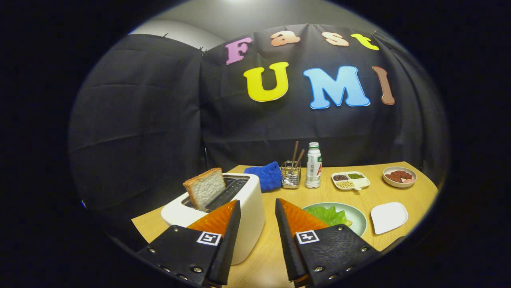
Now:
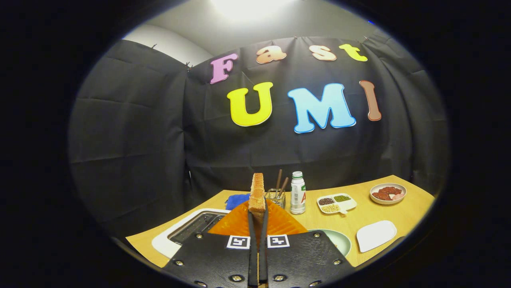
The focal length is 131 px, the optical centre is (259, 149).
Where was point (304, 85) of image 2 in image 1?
[318, 66]
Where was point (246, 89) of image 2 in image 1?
[262, 68]
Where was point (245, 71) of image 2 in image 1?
[260, 53]
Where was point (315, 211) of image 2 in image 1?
[329, 186]
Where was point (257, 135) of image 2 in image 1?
[273, 110]
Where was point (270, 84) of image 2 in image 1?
[286, 63]
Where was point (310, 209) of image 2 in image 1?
[325, 183]
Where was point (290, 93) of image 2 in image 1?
[305, 72]
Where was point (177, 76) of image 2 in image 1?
[192, 59]
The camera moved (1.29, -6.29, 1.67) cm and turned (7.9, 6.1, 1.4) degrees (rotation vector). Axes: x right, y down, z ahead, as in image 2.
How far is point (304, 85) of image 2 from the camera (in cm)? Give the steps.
Match in image 1: (318, 66)
Lens distortion: too large to triangulate
Estimated depth ≈ 63.8 cm
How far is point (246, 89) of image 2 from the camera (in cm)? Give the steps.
Match in image 1: (262, 68)
Lens distortion: too large to triangulate
Estimated depth ≈ 76.0 cm
